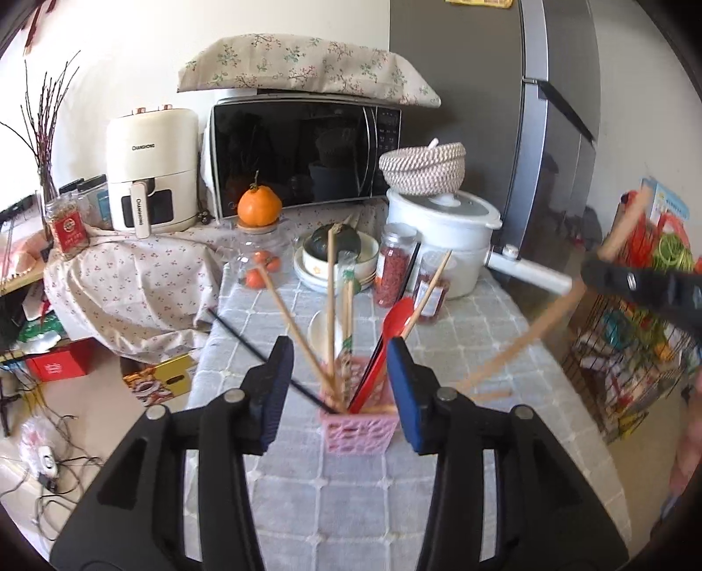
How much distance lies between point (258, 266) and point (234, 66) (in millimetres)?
397

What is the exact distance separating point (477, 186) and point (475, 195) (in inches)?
1.03

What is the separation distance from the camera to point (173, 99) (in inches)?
21.19

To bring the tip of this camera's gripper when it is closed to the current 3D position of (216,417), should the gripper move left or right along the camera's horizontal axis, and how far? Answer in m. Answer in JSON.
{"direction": "left", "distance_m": 0.035}

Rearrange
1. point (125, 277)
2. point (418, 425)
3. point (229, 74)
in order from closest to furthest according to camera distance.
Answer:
point (418, 425), point (229, 74), point (125, 277)

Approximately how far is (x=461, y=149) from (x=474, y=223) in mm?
150

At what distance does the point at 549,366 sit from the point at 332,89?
2.252 feet

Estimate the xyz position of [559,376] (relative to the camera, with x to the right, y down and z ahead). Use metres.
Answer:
(0.383, 0.174, 0.327)

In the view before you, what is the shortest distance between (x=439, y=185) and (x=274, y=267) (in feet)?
1.208

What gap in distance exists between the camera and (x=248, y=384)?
0.085 meters

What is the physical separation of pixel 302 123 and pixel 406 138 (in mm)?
464

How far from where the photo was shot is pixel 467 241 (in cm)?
43.1

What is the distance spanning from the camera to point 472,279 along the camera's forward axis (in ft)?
1.637

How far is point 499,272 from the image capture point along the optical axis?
0.640 m

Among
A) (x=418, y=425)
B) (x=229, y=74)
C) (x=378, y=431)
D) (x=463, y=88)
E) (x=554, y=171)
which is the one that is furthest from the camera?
(x=463, y=88)

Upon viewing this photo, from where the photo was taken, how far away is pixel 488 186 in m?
0.604

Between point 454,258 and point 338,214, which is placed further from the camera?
point 338,214

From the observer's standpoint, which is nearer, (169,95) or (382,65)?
(382,65)

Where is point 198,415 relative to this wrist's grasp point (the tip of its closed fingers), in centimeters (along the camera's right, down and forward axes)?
(-4.5, 1.0, -6.0)

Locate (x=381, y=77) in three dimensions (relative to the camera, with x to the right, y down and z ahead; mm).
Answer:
(97, -452, 487)

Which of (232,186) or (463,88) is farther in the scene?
(463,88)

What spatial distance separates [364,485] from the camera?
8.91 inches

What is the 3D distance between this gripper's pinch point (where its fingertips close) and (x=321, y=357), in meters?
0.137

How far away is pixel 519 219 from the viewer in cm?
54.8

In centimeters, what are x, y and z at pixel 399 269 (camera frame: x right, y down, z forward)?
(10.3, -1.1, 45.3)

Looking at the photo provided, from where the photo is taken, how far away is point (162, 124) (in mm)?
403

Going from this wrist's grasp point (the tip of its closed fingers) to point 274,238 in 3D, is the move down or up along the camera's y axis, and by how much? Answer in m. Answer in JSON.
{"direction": "up", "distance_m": 0.109}
